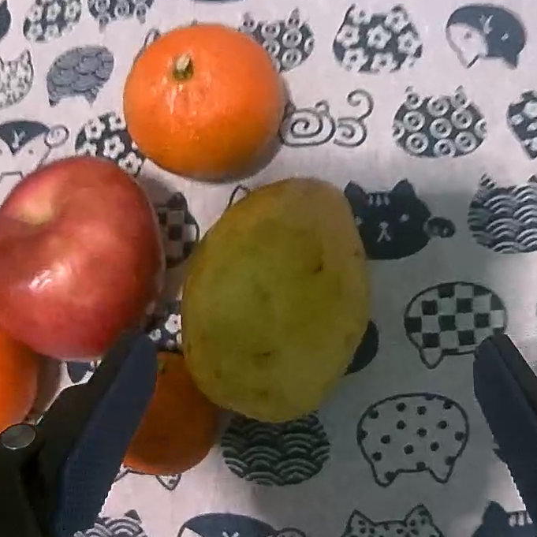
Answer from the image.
Operator: Would cropping away the left half of the photo leave the mandarin at x=169, y=414 in it?
Robot: no
Operator: Does nudging the red apple toward the right edge of the picture mean closing in on the mandarin at x=169, y=414 sideways?
Robot: yes
Operator: Suppose a straight sweep across the picture passes the pear and then the red apple. Does it end on the right or left side?
Robot: left
